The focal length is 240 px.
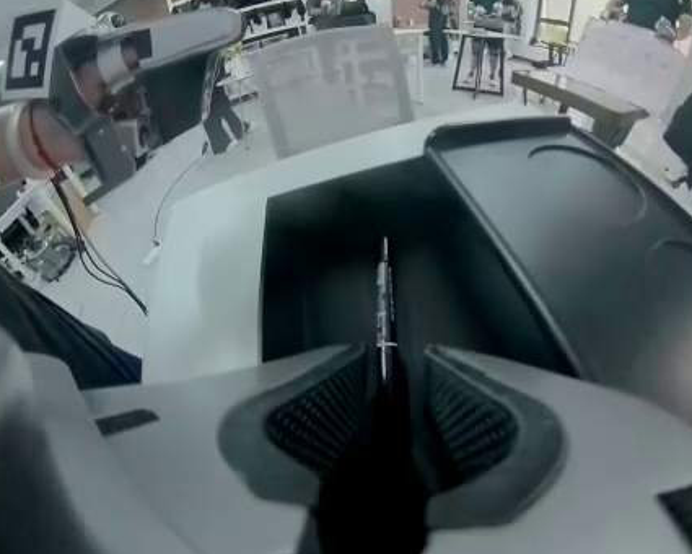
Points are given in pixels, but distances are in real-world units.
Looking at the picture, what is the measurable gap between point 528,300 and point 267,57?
827mm

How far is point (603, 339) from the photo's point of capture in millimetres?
61

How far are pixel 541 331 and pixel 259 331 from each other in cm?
11.7

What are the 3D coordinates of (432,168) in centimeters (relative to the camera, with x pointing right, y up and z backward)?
(5.5, 7.0, -14.2)

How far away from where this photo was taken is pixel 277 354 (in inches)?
4.77

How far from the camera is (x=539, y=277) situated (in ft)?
0.263

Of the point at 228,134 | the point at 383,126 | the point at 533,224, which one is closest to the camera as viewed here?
the point at 533,224

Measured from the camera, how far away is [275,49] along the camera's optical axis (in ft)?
1.714

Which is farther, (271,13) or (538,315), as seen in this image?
(271,13)

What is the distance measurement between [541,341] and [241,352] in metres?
0.179

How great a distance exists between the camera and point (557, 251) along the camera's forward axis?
0.083m

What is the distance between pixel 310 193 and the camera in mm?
163

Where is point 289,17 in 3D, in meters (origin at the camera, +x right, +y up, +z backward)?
(-1.101, 3.703, -2.429)

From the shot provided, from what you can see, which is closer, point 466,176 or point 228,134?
point 466,176

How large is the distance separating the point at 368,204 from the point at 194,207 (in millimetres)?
242

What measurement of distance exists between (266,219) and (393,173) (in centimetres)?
9.2

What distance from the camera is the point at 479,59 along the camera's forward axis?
6.561 feet

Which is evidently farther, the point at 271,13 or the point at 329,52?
the point at 271,13

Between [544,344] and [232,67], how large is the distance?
2.483 m

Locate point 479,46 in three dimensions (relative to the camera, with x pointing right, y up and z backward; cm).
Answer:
(154.2, 282.2, -186.8)

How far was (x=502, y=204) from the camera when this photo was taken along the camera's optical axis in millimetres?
105

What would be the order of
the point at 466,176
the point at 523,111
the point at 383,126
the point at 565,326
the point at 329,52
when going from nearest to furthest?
the point at 565,326 < the point at 466,176 < the point at 523,111 < the point at 329,52 < the point at 383,126

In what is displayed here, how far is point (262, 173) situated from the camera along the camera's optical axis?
30.0 centimetres
